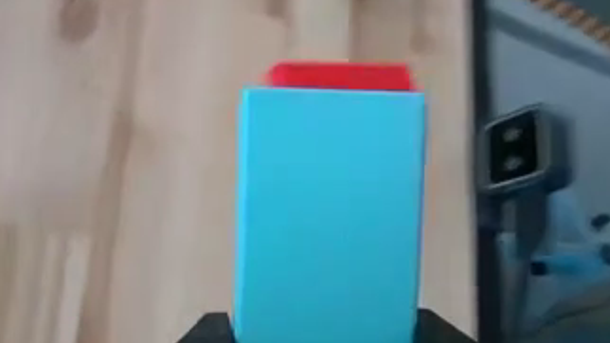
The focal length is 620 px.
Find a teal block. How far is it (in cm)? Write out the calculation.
Position in the image: (330, 163)
Endpoints: (234, 278), (418, 283)
Size in pixels = √((418 − 234)² + (283 − 278)²) = 184 px
Physical size ≈ 2.9 cm
Depth = focal length × physical size / size in pixels = 620 × 2.9 / 184 = 9.8 cm
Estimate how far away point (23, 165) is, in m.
0.271
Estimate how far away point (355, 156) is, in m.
0.096
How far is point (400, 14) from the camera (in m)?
0.396
